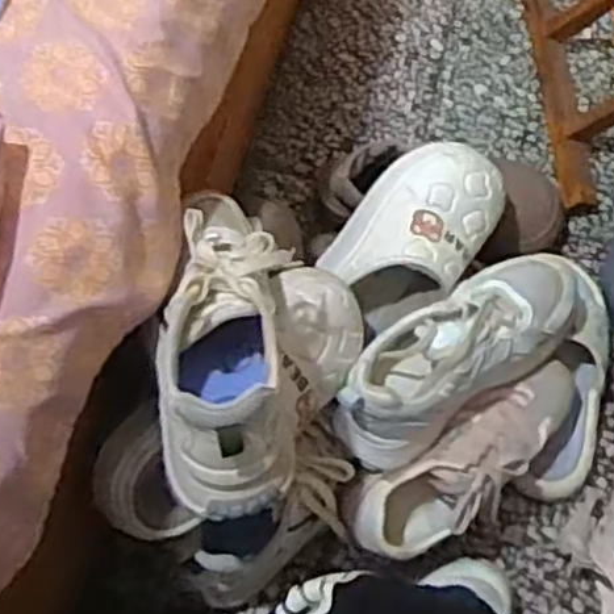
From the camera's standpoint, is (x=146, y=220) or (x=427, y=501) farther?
(x=427, y=501)

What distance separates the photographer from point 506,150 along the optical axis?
1004 millimetres

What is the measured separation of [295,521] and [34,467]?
0.285 m

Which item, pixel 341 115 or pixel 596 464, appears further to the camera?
pixel 341 115

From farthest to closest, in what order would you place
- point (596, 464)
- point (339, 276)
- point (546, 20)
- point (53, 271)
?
point (546, 20), point (596, 464), point (339, 276), point (53, 271)

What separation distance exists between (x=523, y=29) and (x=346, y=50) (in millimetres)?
225

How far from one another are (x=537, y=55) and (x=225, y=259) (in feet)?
1.911

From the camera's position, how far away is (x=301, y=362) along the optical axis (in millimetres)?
750

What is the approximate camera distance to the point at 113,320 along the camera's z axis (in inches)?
23.62

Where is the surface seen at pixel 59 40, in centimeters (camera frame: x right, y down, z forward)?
(-17.6, -19.0, 60.5)

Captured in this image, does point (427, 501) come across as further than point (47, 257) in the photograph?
Yes

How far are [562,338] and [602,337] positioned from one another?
0.077 m

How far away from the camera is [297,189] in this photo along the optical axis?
3.311 feet

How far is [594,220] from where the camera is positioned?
95.3cm

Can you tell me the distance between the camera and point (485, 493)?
772 millimetres

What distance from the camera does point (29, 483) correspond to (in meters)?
0.577

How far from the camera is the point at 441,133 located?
1018 millimetres

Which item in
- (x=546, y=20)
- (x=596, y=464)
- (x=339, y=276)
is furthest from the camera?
(x=546, y=20)

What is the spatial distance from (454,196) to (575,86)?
0.987 feet

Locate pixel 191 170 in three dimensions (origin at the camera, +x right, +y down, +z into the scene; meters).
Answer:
(-0.111, -0.132, 0.831)

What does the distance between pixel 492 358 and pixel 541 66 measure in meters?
0.431

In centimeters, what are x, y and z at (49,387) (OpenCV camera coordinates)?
(-16.2, 4.9, 56.5)

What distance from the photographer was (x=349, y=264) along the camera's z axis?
0.803 metres
